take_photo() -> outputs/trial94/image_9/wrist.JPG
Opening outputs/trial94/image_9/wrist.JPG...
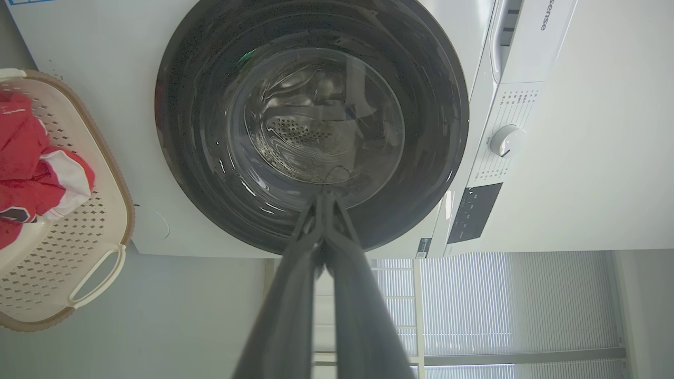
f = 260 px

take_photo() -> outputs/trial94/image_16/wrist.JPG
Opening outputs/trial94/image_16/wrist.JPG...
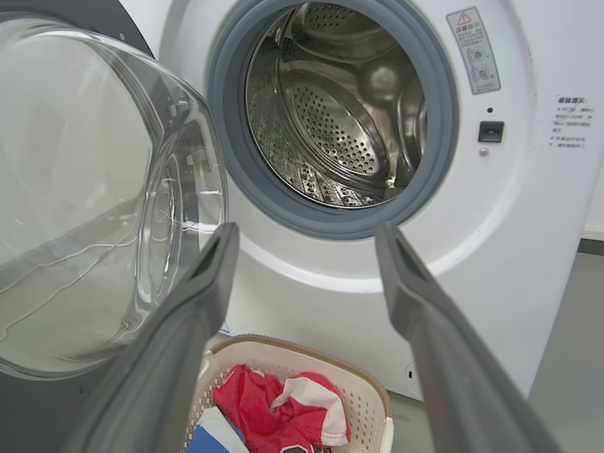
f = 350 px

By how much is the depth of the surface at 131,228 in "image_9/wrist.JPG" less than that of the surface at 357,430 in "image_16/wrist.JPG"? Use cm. 7.7
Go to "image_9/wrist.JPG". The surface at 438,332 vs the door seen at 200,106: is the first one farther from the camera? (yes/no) Yes.
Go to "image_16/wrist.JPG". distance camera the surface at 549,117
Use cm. 31.5
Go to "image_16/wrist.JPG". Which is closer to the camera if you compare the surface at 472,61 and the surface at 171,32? surface at 472,61
